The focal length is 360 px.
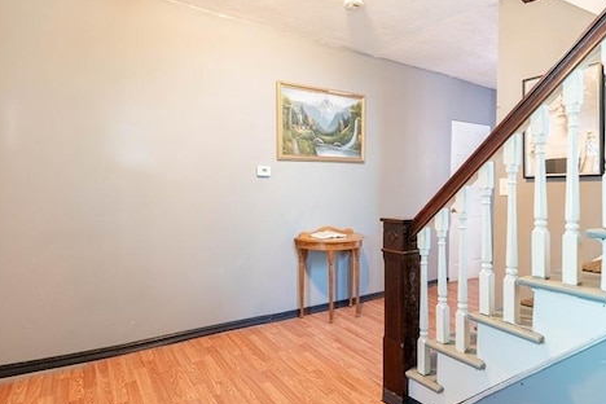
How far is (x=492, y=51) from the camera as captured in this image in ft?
10.8

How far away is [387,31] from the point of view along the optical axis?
2928mm

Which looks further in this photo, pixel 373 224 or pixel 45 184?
pixel 373 224

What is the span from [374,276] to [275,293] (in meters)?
1.12

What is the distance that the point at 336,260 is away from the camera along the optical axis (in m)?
3.39

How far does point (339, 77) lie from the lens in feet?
10.9

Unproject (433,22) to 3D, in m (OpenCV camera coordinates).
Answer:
(1.04, -1.42, 2.74)

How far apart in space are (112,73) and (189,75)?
497mm

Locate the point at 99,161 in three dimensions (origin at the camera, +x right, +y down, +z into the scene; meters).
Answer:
(-1.30, -0.27, 2.39)

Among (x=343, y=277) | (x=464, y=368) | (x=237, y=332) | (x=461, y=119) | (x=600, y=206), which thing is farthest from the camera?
(x=461, y=119)

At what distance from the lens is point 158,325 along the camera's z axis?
8.62 ft

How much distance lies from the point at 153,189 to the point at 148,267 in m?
0.54

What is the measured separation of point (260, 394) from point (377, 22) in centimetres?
271

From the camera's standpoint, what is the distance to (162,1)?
252 cm

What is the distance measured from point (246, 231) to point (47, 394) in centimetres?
151

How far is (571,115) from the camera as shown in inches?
44.6

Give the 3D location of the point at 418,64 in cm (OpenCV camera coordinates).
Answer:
(124, -147, 371)

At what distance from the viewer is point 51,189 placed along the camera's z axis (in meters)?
2.28

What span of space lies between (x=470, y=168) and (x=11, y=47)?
2.58m

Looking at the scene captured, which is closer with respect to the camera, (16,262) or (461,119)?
(16,262)

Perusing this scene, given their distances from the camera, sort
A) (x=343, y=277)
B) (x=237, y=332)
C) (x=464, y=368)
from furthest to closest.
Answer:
(x=343, y=277) > (x=237, y=332) > (x=464, y=368)

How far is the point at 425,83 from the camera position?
3.90 m

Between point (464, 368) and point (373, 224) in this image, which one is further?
point (373, 224)
